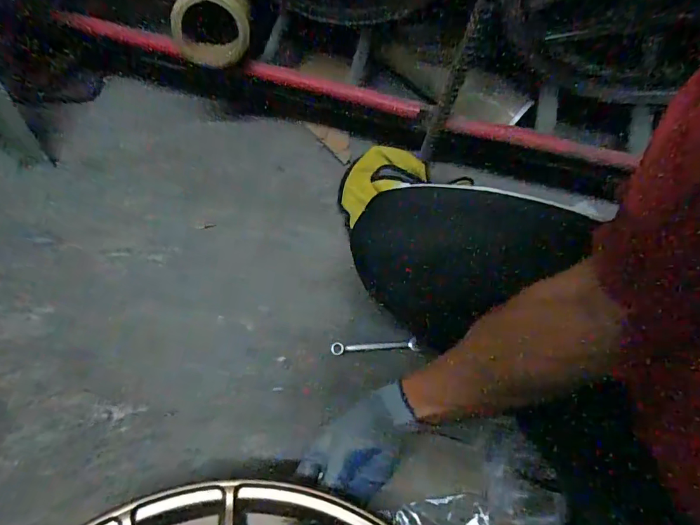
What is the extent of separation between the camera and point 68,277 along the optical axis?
0.67 m

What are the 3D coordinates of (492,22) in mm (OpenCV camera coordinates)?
(180, -305, 561)

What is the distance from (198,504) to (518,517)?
0.42 metres

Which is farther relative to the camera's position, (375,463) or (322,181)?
(322,181)

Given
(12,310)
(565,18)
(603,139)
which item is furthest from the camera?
(603,139)

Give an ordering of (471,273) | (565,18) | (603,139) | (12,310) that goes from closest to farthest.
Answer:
(471,273) → (565,18) → (12,310) → (603,139)

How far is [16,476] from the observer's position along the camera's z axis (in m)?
0.59

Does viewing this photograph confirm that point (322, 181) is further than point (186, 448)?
Yes

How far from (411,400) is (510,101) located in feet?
1.62

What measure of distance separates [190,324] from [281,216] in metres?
0.22

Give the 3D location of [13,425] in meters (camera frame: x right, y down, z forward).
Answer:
(-0.475, 0.229, 0.607)

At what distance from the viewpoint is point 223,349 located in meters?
0.65

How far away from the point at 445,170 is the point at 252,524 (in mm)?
555

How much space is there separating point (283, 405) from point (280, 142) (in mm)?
426

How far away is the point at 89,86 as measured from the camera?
69.1cm

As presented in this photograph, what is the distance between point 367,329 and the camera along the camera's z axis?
0.67 meters

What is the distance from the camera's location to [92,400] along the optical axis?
24.54 inches

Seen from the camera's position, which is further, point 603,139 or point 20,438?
point 603,139

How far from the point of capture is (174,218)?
70.6 cm

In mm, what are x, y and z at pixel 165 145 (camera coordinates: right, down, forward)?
(-310, -196, 724)

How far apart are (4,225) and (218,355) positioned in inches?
15.63

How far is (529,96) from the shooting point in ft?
2.22

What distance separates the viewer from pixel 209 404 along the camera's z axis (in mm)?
628
